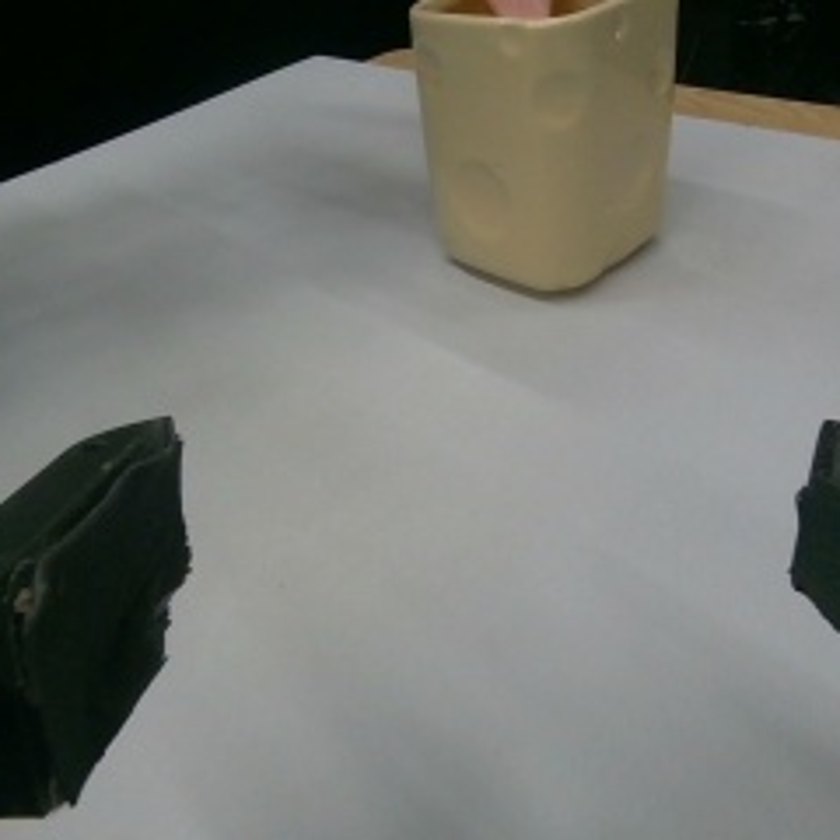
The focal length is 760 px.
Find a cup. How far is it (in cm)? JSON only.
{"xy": [547, 145], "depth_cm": 27.4}
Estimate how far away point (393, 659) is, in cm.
20.2
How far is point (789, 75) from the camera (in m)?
1.688
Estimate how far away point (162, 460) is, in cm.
8.7
